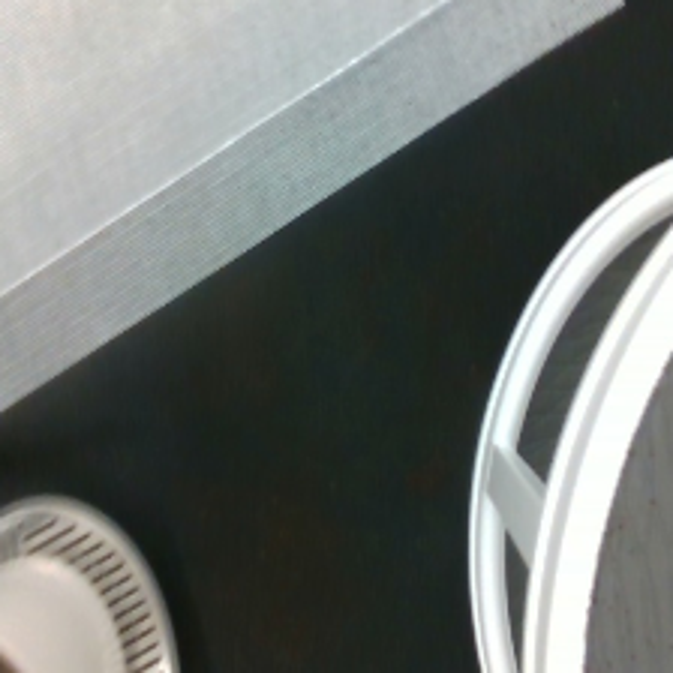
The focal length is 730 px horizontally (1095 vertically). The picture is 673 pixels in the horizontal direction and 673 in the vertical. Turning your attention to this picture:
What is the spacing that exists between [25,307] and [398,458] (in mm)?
227

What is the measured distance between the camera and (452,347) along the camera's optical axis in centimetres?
43.5

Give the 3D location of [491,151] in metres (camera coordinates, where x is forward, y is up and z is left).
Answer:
(0.434, 0.073, -0.084)

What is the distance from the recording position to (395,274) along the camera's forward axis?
435 mm

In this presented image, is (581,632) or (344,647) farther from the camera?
(344,647)

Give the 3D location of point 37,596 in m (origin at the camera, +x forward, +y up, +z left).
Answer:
(0.377, -0.087, 0.156)

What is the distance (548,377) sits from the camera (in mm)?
418

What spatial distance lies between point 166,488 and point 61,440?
0.209 feet

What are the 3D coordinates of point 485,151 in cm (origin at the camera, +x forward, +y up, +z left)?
(43.4, 7.3, -8.1)

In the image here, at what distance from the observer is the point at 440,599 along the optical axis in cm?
43.6

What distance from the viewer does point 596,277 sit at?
415 mm

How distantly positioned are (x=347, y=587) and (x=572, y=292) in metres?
0.172

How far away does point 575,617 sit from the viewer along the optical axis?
0.868 feet

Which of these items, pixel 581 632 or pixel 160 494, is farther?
pixel 160 494

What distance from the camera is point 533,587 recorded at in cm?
27.2

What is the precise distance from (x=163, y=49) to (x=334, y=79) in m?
0.101

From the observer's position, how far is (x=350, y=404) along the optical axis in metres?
0.436

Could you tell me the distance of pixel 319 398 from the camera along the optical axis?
0.436m

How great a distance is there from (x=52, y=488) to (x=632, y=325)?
0.329m

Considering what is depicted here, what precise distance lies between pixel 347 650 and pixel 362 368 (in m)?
0.112

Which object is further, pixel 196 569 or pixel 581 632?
pixel 196 569
